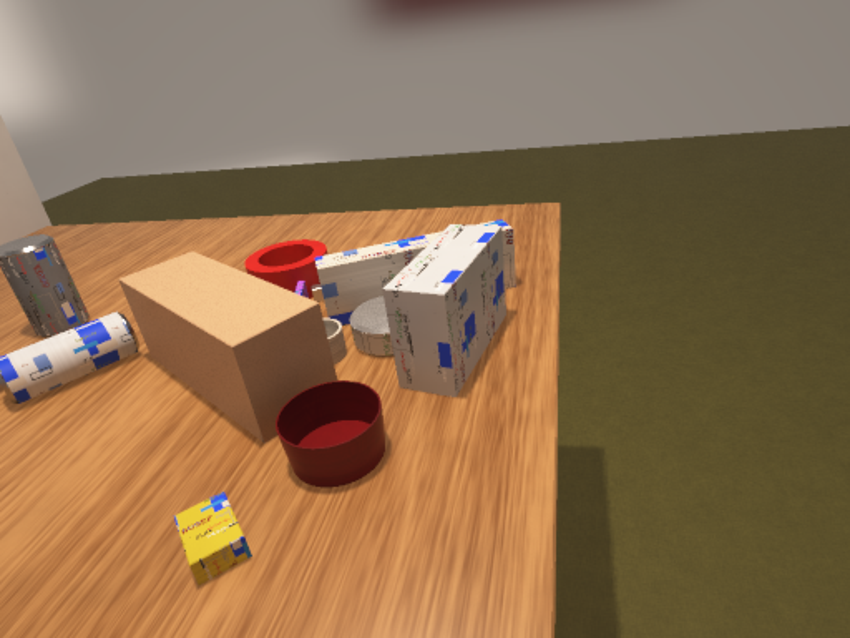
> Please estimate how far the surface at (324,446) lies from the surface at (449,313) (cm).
15.6 cm.
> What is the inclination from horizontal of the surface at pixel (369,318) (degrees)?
1 deg.
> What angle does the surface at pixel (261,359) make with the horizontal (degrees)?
90 deg.
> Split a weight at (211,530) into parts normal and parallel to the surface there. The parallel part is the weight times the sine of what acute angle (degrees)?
0 deg.
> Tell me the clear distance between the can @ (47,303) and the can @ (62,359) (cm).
10.2 cm.
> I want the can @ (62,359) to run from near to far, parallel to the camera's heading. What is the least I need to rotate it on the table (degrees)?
50 deg.
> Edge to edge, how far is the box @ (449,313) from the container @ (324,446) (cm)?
5.3 cm.
